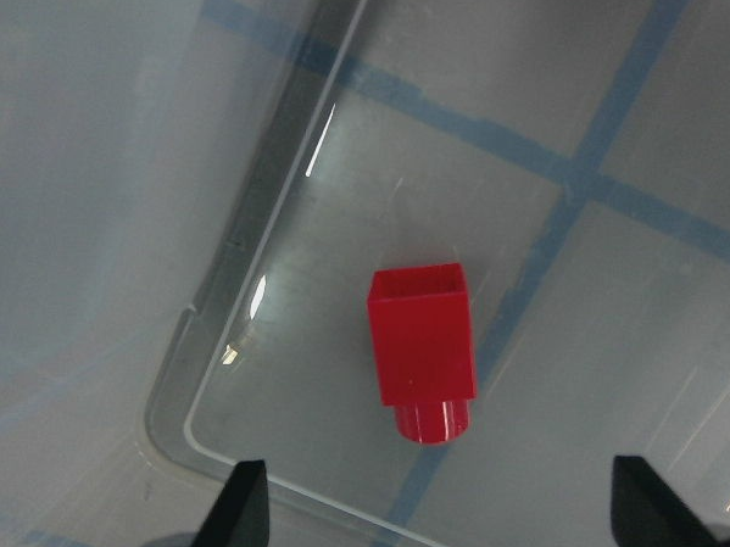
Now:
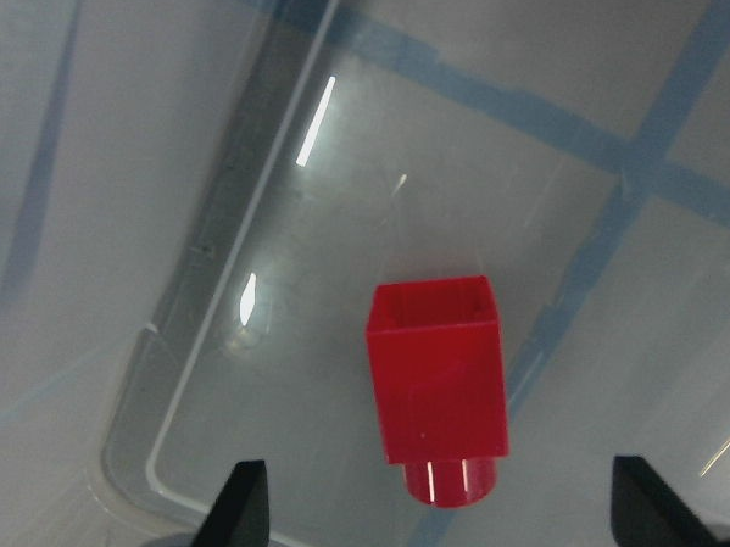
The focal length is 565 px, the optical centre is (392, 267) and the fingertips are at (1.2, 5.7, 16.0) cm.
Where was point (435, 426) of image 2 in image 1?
[420, 374]
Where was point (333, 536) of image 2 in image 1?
[338, 485]
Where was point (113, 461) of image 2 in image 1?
[155, 422]
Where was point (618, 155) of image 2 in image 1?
[562, 169]
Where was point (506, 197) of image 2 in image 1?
[475, 202]
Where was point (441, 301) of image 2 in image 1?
[425, 281]
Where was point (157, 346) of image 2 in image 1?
[196, 323]
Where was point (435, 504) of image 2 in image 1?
[422, 442]
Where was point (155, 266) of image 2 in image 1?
[198, 256]
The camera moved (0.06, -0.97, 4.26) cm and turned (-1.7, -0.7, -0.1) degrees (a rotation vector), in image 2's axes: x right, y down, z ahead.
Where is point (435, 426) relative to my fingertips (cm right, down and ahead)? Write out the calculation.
Match in image 1: (420, 374)
Lens distortion: small
Without the rotation = (420, 374) rotated by (1.7, 0.7, 0.1) degrees = (427, 357)
Disparity in y = 357 - 426 = -69 px
Pixels from centre = 357 - 267 = 90 px
Depth = (focal length · move down - pixels from centre · move ahead) / disparity = (565 · (-0.97) - 90 · 4.26) / (-69) = (-548.05 - 383.4) / (-69) = -931.45 / (-69) = 13.5 cm
Right of the camera = (x - centre x) · depth / focal length = (435 - 392) · 13.5 / 565 = 1.0 cm
Down from the camera = (y - centre y) · depth / focal length = (426 - 267) · 13.5 / 565 = 3.8 cm
From the fingertips = (right, down, depth) - fingertips = (1.0, 3.8, 13.5) - (1.2, 5.7, 16.0) = (-0.2, -1.9, -2.5) cm
Between the fingers? no
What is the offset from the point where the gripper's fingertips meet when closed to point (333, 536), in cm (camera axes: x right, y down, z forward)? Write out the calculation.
Match in image 1: (338, 485)
Lens distortion: small
Without the rotation = (338, 485) rotated by (1.7, 0.7, 0.1) degrees = (345, 466)
Disparity in y = 466 - 536 = -70 px
Pixels from centre = 466 - 267 = 199 px
Depth = (focal length · move down - pixels from centre · move ahead) / disparity = (565 · (-0.97) - 199 · 4.26) / (-70) = (-548.05 - 847.74) / (-70) = -1395.79 / (-70) = 19.9 cm
Right of the camera = (x - centre x) · depth / focal length = (333 - 392) · 19.9 / 565 = -2.1 cm
Down from the camera = (y - centre y) · depth / focal length = (536 - 267) · 19.9 / 565 = 9.5 cm
From the fingertips = (right, down, depth) - fingertips = (-2.1, 9.5, 19.9) - (1.2, 5.7, 16.0) = (-3.3, 3.8, 3.9) cm
Between the fingers? no
